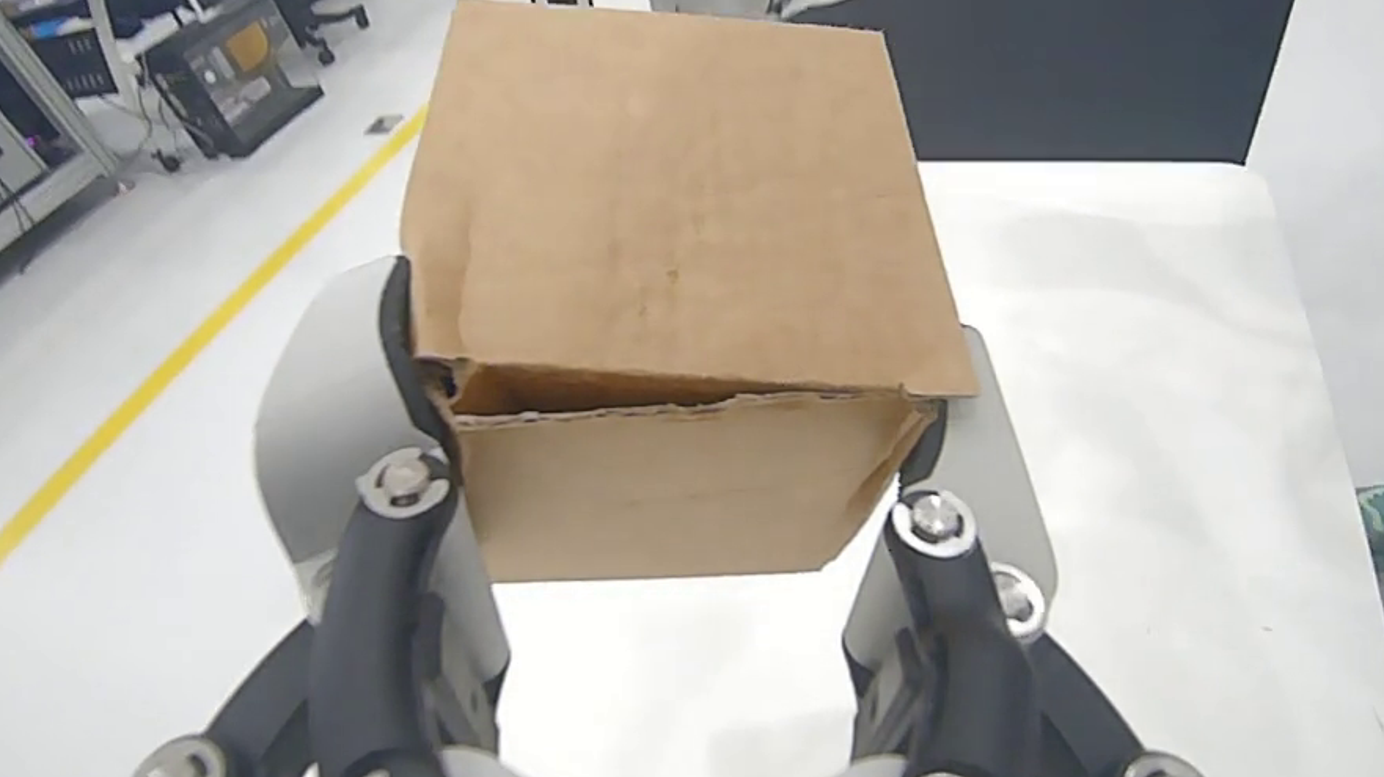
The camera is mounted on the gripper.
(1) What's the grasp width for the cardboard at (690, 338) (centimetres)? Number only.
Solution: 7.6
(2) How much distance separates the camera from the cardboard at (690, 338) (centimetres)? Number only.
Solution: 10.2
